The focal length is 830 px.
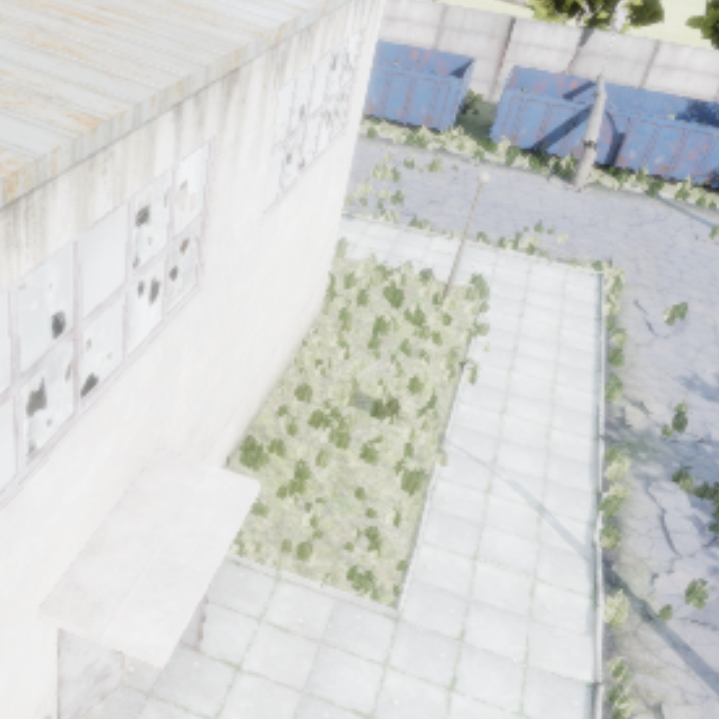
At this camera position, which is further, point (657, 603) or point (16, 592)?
point (657, 603)

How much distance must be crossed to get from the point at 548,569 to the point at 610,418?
5.81m

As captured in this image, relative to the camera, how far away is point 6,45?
6950 millimetres

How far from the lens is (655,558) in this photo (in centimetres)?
1613

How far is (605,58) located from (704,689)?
31.6 meters

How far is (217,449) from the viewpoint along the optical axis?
14.5 metres

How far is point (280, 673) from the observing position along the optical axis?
39.1 feet

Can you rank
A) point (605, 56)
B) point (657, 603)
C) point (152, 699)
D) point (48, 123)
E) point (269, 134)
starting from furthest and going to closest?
point (605, 56), point (657, 603), point (269, 134), point (152, 699), point (48, 123)

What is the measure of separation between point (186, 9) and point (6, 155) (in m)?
4.96

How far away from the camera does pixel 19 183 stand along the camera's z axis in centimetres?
516

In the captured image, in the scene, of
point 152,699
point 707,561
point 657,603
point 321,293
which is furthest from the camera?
point 321,293

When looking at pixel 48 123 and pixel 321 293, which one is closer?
pixel 48 123

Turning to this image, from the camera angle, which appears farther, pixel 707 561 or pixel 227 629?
pixel 707 561

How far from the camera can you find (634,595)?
1515 centimetres

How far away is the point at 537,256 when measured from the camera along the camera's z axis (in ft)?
90.3

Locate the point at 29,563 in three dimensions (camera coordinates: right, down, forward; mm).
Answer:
(-3302, 2052, 7742)

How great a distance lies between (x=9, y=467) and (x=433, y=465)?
8.30 metres

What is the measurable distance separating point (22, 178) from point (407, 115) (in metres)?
33.0

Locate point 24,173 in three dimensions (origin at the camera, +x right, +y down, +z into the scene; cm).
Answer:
(-216, -119, 519)

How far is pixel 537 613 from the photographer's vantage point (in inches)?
560

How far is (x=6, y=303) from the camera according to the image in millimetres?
6301

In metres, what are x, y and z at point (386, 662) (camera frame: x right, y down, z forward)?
(0.36, 4.65, 12.56)

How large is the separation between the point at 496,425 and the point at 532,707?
731 centimetres
